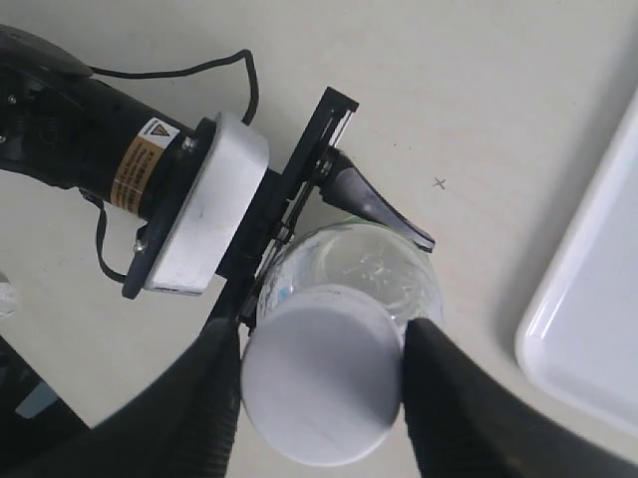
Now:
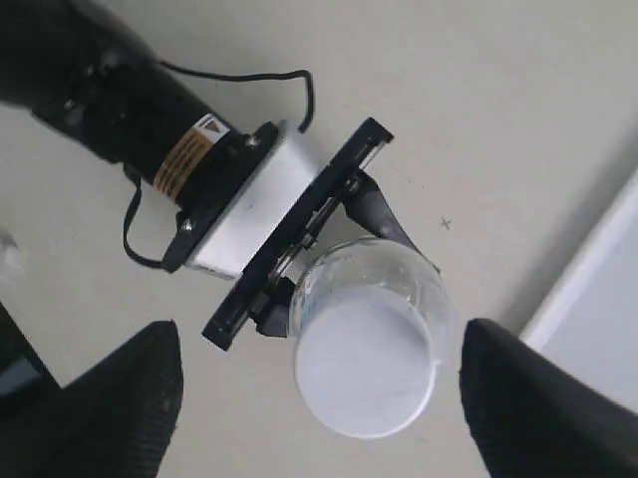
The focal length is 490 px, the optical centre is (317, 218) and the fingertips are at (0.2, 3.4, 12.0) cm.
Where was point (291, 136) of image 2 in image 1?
[230, 130]
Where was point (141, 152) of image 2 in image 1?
[91, 173]
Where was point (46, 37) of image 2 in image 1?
out of view
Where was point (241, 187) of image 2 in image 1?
[187, 196]
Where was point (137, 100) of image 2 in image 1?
[70, 120]
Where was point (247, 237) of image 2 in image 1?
[205, 248]
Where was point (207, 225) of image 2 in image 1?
[159, 243]
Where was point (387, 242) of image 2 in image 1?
[358, 228]
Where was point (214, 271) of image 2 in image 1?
[177, 290]
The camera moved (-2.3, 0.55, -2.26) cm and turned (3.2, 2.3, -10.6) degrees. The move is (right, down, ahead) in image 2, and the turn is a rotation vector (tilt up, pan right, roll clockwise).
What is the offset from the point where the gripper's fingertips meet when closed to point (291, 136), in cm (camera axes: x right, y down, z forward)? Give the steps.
Match in image 1: (230, 130)
Lens distortion: small
Corrected for the turn = (230, 130) rotated by (-3.2, -2.3, 10.6) degrees = (226, 141)
Parallax in x = 226 - 291 = -65 px
Pixels from centre = 226 - 317 = -91 px
Depth = (focal length * move right - pixels from centre * move ahead) / parallax = (490 * (-2.3) - (-91) * (-2.26)) / (-65) = (-1127 - 205.66) / (-65) = -1332.66 / (-65) = 20.5 cm
Right of the camera = (x - centre x) * depth / focal length = (291 - 317) * 20.5 / 490 = -1.1 cm
Down from the camera = (y - centre y) * depth / focal length = (136 - 218) * 20.5 / 490 = -3.4 cm
From the fingertips = (right, down, depth) - fingertips = (-1.1, -3.4, 20.5) - (0.2, 3.4, 12.0) = (-1.3, -6.8, 8.5) cm
Between the fingers? no
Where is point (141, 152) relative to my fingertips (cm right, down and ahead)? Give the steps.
Match in image 1: (91, 173)
Lens distortion: small
Corrected for the turn = (91, 173) rotated by (-3.2, -2.3, 10.6) degrees = (78, 157)
Parallax in x = 78 - 141 = -63 px
Pixels from centre = 78 - 317 = -239 px
Depth = (focal length * move right - pixels from centre * move ahead) / parallax = (490 * (-2.3) - (-239) * (-2.26)) / (-63) = (-1127 - 540.14) / (-63) = -1667.14 / (-63) = 26.5 cm
Right of the camera = (x - centre x) * depth / focal length = (141 - 317) * 26.5 / 490 = -9.5 cm
Down from the camera = (y - centre y) * depth / focal length = (152 - 218) * 26.5 / 490 = -3.6 cm
From the fingertips = (right, down, depth) - fingertips = (-9.5, -3.6, 26.5) - (0.2, 3.4, 12.0) = (-9.7, -7.0, 14.5) cm
Between the fingers? no
